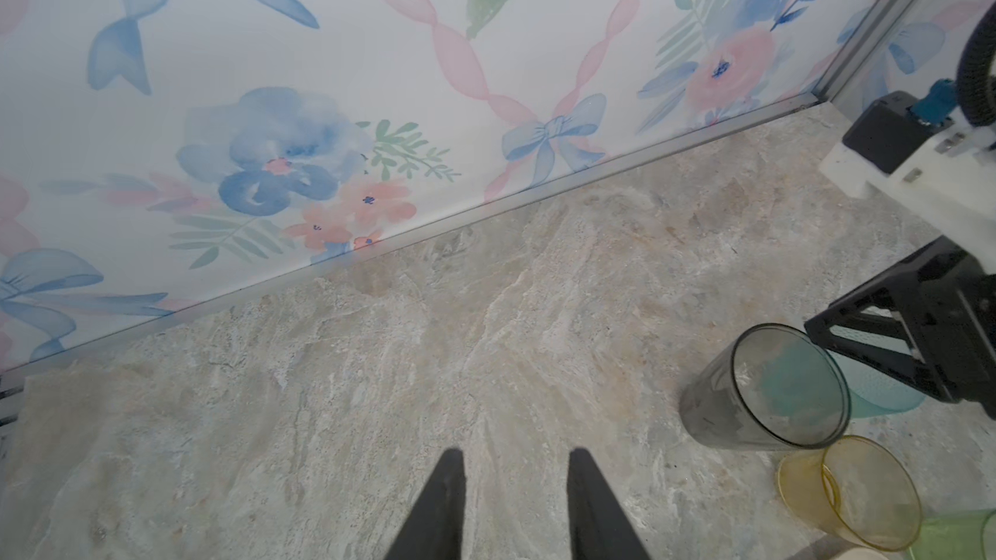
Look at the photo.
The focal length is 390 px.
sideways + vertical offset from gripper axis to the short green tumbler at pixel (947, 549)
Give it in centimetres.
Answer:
right by 34.6 cm, down by 26.4 cm
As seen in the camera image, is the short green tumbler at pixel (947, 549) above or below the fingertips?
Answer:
below
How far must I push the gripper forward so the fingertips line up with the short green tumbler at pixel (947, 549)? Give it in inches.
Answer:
4.5 in
